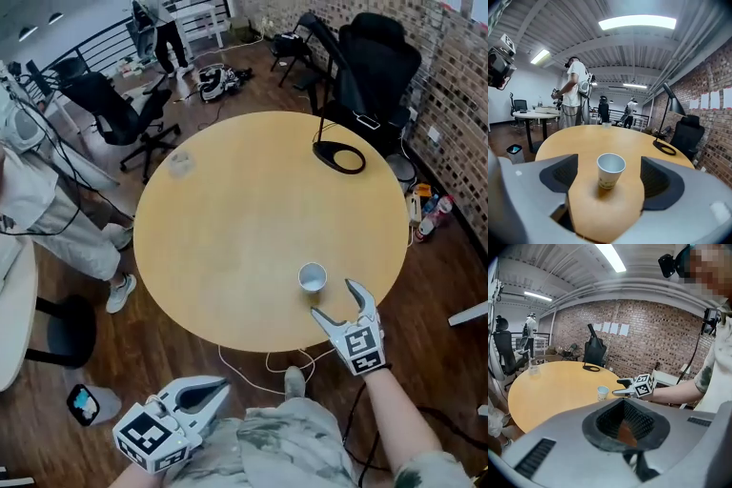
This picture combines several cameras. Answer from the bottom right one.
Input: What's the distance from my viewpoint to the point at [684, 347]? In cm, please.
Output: about 103.1 cm
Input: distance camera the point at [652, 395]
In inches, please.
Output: about 11.6 in
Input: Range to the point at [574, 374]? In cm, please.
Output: about 69.0 cm
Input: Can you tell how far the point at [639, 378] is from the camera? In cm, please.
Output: about 31.8 cm
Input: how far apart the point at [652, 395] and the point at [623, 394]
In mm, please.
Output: about 140 mm
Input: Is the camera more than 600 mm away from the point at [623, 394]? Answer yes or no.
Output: no
